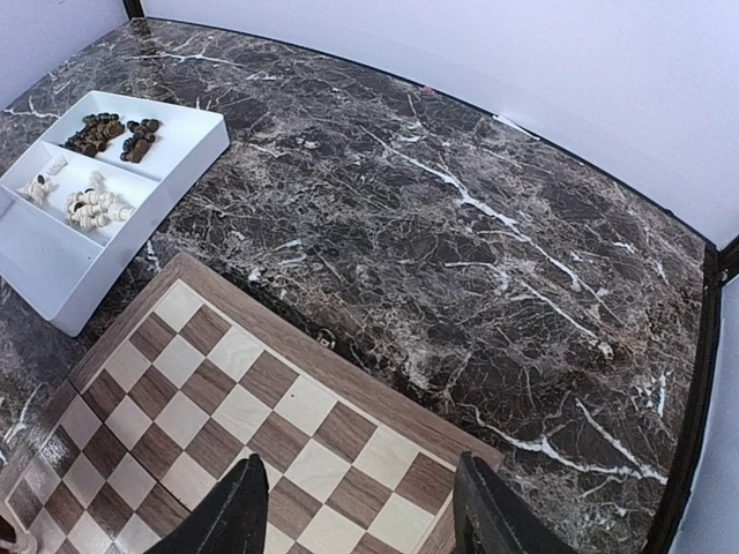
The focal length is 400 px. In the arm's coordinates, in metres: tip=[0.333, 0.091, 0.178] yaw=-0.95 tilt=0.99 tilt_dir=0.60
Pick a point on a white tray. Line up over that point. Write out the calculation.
White tray: pixel (62, 268)
Going straight down, the gripper lands at: (352, 486)
Error right in the image ≈ -0.289 m
Error up in the image ≈ 0.168 m
Image right, in the arm's axes = (cos(yaw), sin(yaw)) = (cos(-0.95), sin(-0.95)) = (0.582, -0.813)
Image up, in the arm's axes = (-sin(yaw), cos(yaw)) = (0.813, 0.582)
Move = error right × image right + error up × image up = -0.289 × (0.582, -0.813) + 0.168 × (0.813, 0.582) = (-0.032, 0.333) m
Target = tip + move = (0.333, 0.091) + (-0.032, 0.333) = (0.301, 0.424) m
Length of the move = √((-0.032)² + 0.333²) = 0.335 m
Lined up already (within 0.02 m)? 0.335 ≥ 0.02, so no
